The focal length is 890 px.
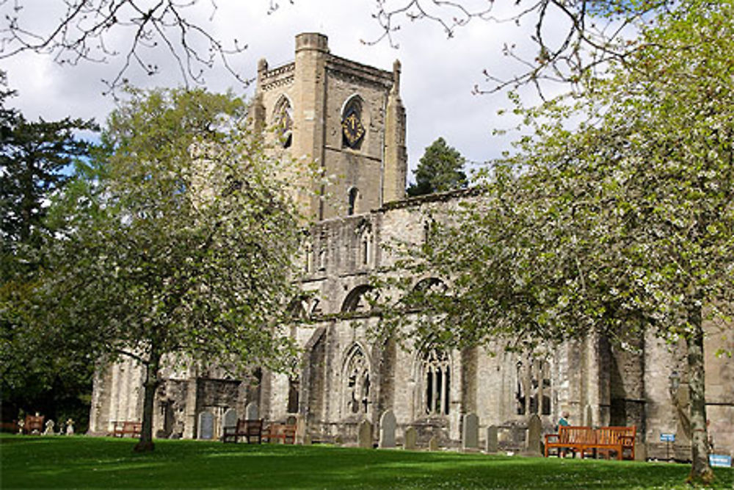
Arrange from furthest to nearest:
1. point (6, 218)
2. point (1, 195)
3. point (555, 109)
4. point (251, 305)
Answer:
point (6, 218)
point (1, 195)
point (251, 305)
point (555, 109)

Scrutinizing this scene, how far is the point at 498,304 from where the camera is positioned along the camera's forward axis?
1638cm

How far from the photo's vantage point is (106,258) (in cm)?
2052

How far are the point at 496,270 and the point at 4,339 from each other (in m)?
15.5

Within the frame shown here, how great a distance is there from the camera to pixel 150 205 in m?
23.1

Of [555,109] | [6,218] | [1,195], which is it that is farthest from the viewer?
[6,218]

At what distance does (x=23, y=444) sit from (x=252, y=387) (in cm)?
1865

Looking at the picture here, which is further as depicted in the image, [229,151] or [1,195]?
[1,195]

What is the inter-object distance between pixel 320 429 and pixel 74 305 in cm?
2162

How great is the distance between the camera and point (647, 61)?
1207cm

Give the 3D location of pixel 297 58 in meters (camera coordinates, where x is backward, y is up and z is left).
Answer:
(-68.19, 14.34, 5.34)

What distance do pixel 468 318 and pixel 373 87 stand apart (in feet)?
183

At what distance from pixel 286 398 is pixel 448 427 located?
12008 mm

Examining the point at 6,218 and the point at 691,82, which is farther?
the point at 6,218

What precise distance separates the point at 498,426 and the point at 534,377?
232 centimetres

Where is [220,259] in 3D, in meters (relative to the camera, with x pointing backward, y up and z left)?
(-21.03, -0.35, 3.48)

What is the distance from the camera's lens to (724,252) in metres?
13.5

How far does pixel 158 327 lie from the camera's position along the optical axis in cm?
2100

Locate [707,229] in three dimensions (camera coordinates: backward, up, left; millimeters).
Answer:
(-13312, 232, -5122)

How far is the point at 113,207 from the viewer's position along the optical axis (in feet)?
79.8

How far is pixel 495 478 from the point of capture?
14688 millimetres

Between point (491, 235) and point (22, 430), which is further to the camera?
point (22, 430)

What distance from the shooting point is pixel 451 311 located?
17.2m
